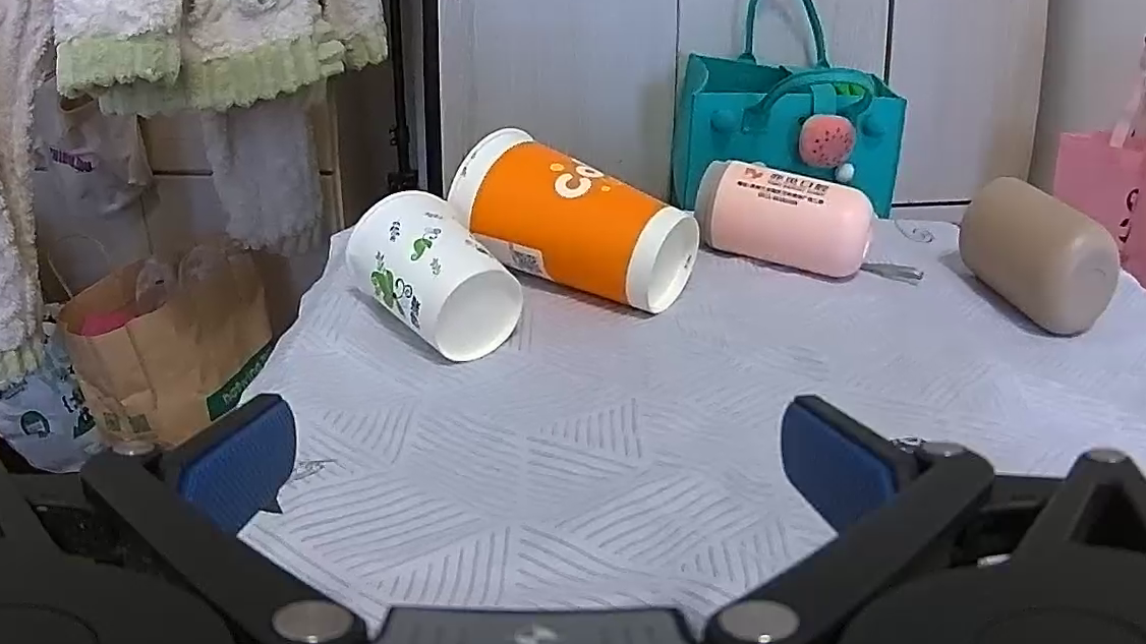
Question: Which edge should a side-to-side scan start from, left or right, if the white paper cup at <410, 254> is meant to come after the pink cup at <766, 214>?
Answer: right

Question: Seen from the camera, does reaching the white paper cup at <410, 254> from its right put the hand between the pink cup at <766, 214> and the white paper cup at <410, 254>?
Answer: yes

